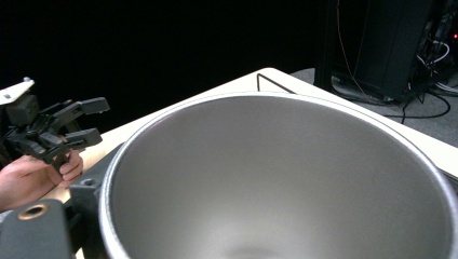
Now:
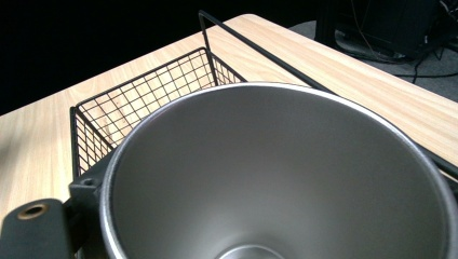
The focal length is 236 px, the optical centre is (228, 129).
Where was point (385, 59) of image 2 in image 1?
[376, 102]
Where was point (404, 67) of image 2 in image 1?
[393, 109]
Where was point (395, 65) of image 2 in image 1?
[385, 107]
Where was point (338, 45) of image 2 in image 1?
[335, 89]
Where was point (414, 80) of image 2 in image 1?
[403, 120]
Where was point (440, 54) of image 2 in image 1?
[422, 98]
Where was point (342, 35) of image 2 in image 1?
[338, 80]
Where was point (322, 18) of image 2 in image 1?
[320, 66]
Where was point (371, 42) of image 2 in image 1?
[363, 87]
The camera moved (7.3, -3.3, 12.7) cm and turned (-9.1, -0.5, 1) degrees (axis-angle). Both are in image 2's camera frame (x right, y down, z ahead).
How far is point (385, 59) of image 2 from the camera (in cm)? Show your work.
Same point in image 1: (376, 102)
Lens distortion: small
Without the rotation = (376, 102) rotated by (9.1, 0.5, -1) degrees = (383, 60)
Parallax in x = 383 − 385 = -2 px, too small to triangulate
Estimated depth ≈ 131.5 cm
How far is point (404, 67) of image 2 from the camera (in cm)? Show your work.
Same point in image 1: (393, 109)
Lens distortion: small
Without the rotation = (393, 109) rotated by (9.1, 0.5, -1) degrees = (400, 67)
Parallax in x = 400 − 404 = -4 px, too small to triangulate
Estimated depth ≈ 126.0 cm
